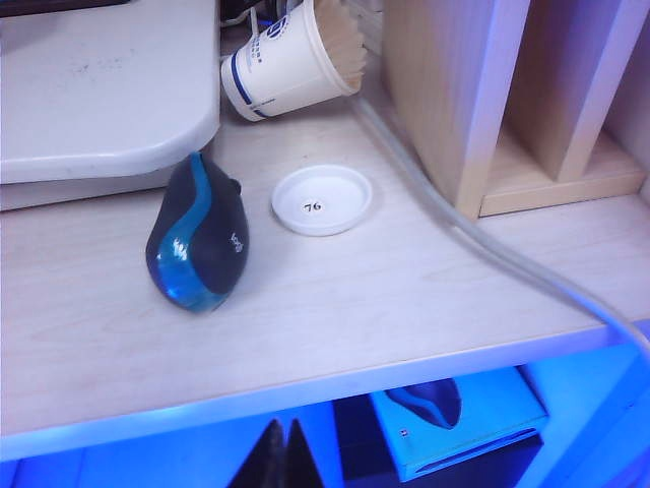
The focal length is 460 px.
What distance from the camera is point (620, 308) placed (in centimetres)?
23.9

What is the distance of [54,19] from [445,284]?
1.417 feet

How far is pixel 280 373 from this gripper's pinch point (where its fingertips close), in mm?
138

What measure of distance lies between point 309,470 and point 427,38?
0.27 m

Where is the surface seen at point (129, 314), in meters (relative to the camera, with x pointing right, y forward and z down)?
(-0.114, 0.262, 0.041)

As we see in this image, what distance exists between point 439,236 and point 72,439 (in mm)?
225

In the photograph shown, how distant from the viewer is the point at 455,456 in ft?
1.55

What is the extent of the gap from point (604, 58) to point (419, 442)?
1.199ft

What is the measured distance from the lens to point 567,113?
0.26 meters

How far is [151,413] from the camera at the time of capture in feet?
0.73

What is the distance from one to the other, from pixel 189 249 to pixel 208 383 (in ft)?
0.22

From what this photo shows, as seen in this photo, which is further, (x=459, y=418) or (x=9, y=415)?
(x=459, y=418)

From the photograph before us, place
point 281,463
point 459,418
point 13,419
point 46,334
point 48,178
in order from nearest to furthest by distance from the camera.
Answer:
point 281,463
point 13,419
point 46,334
point 48,178
point 459,418

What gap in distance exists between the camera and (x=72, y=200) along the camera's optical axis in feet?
1.08

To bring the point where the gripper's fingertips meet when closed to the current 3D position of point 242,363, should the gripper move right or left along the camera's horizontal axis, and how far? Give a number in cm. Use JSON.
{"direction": "left", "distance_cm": 3.6}

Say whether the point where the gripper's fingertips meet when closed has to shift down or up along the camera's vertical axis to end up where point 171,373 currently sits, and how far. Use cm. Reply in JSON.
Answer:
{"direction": "down", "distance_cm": 2.9}

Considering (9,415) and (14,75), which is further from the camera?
(14,75)

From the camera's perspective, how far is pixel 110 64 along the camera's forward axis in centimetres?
35.4

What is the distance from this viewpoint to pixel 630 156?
0.29 m

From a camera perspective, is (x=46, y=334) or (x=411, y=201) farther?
(x=411, y=201)

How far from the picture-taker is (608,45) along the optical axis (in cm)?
22.3

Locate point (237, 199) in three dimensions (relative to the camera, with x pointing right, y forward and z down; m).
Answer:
(-0.054, 0.265, -0.025)

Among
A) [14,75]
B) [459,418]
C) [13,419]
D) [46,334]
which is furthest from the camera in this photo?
[459,418]

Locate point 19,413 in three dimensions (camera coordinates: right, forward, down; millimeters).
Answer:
(-151, 225, 83)

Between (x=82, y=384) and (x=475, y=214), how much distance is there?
236 mm

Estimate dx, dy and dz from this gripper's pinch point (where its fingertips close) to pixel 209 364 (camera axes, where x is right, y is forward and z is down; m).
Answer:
(-0.053, 0.140, 0.025)

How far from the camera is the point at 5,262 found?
29.7 cm
